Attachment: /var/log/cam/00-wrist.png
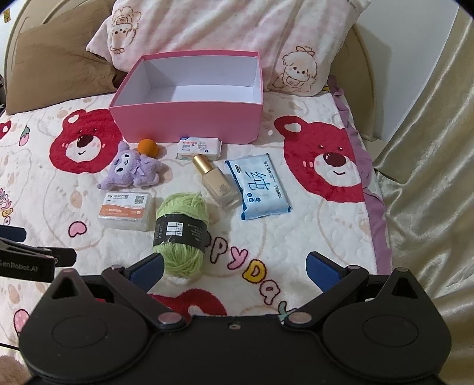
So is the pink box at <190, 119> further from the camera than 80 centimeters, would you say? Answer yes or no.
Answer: No
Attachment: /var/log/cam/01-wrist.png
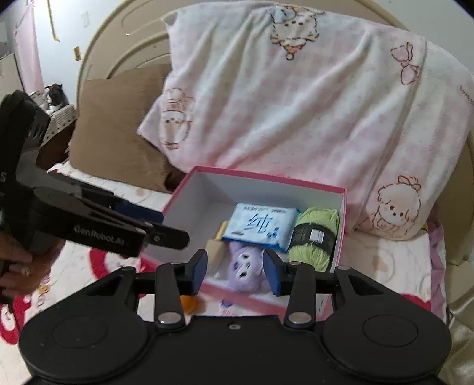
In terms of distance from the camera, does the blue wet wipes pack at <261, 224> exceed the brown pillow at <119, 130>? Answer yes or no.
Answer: No
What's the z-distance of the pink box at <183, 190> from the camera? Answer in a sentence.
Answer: It's 40.6 centimeters away.
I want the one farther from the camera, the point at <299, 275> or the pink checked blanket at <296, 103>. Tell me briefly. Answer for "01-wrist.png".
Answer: Looks like the pink checked blanket at <296, 103>.
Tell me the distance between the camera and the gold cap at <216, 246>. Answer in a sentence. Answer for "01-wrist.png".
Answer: It's 38.8 centimeters away.
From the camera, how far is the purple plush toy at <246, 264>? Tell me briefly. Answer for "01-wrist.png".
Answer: Roughly 35.0 centimeters.
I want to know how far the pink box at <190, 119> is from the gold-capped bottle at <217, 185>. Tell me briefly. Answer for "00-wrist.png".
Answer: Around 13.4 centimeters.
